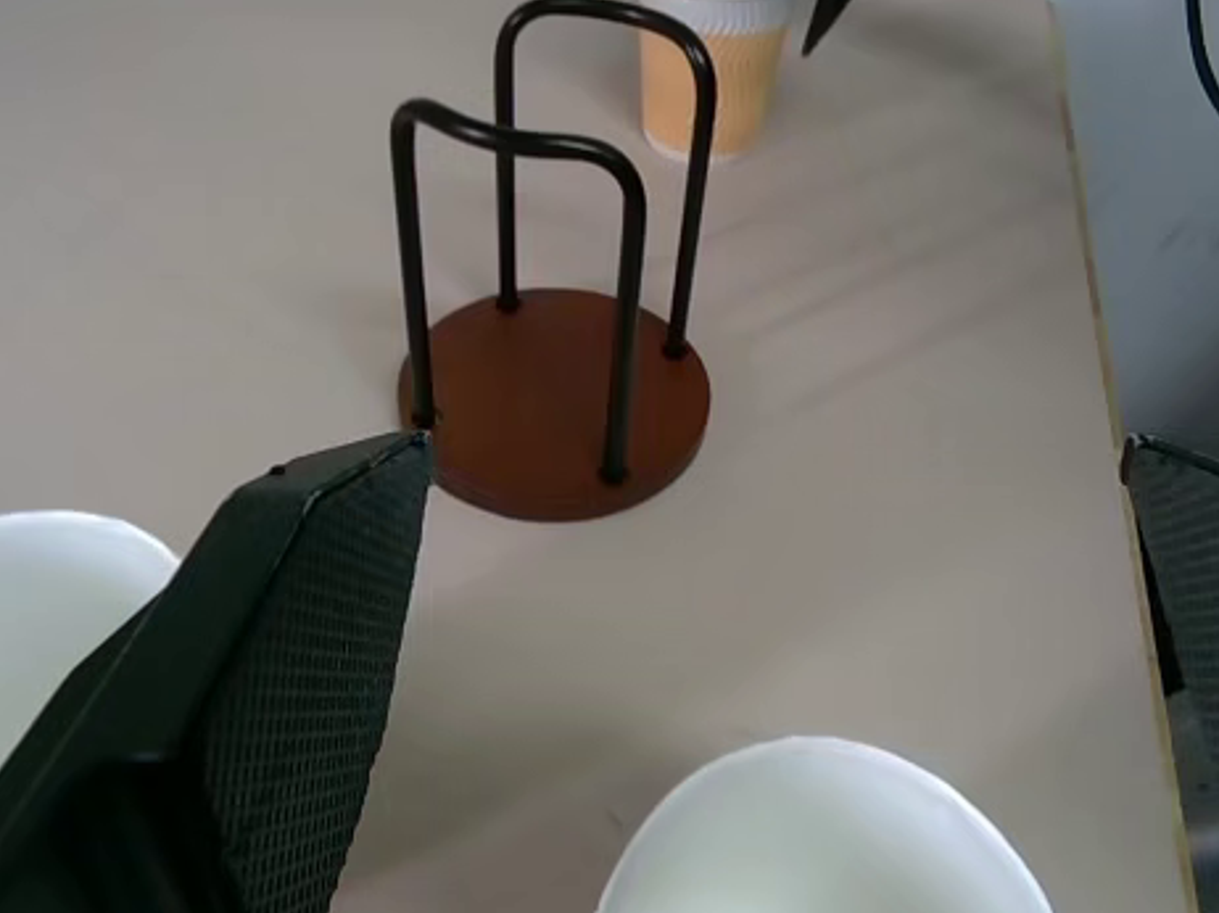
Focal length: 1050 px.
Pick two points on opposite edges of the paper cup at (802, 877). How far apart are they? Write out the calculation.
True size ~ 6.8 cm
Endpoints: (613, 877), (1030, 877)
Size in pixels = 1030 - 613 = 417 px
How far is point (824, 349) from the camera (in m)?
0.37
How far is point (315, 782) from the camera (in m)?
0.07
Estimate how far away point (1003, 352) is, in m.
0.37
